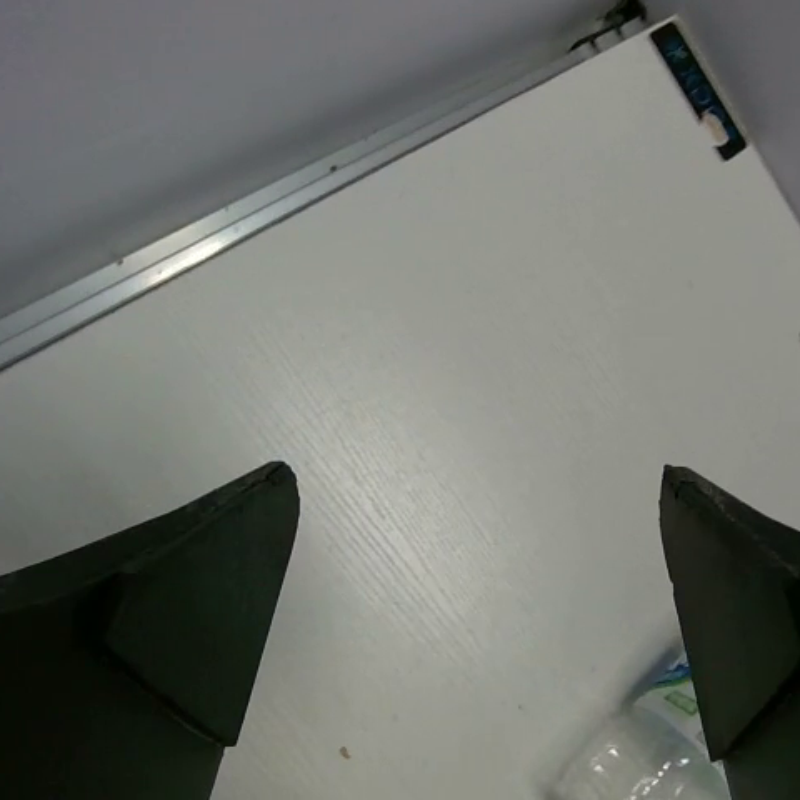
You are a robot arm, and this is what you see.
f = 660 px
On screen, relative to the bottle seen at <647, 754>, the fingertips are higher.
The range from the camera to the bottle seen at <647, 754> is 16.1 inches.
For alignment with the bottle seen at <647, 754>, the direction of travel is right.
